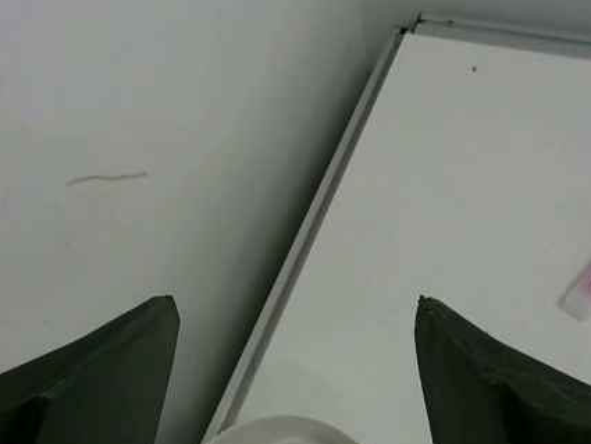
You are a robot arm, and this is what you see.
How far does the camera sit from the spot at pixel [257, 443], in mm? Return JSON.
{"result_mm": 366}

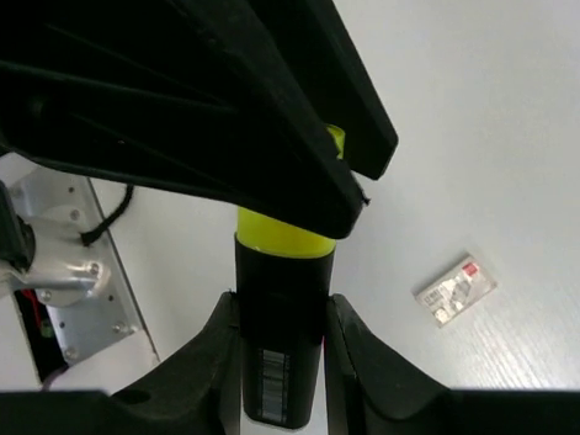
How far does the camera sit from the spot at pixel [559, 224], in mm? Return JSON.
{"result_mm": 364}

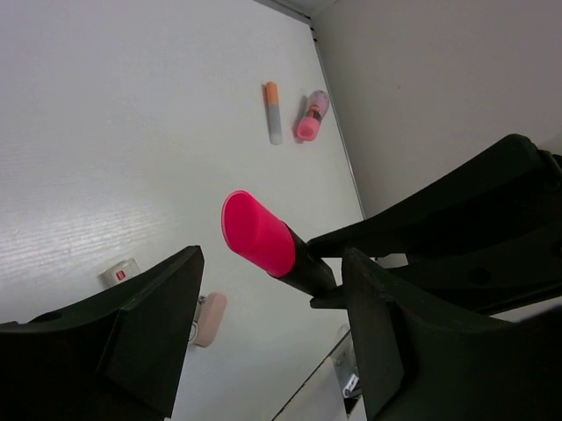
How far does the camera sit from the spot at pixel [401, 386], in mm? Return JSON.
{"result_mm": 75}

